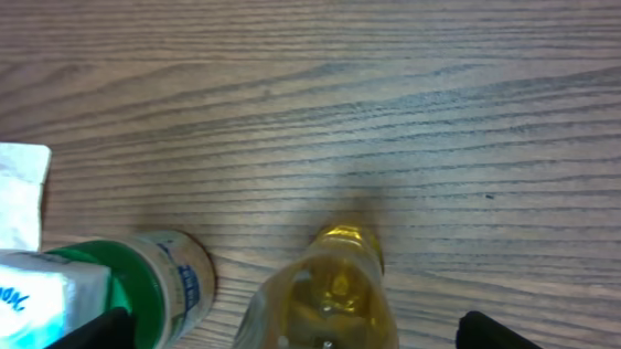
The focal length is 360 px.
When the tissue pack @ (30,294) and the small green-lidded jar @ (162,281) are slid together sideways, which edge of the small green-lidded jar @ (162,281) makes contact, left or right?
[A] right
[B] left

B

Someone faces the lens and wants the small green-lidded jar @ (162,281). Starting from the tissue pack @ (30,294), which way should they reach, their left or right?
[A] left
[B] right

A

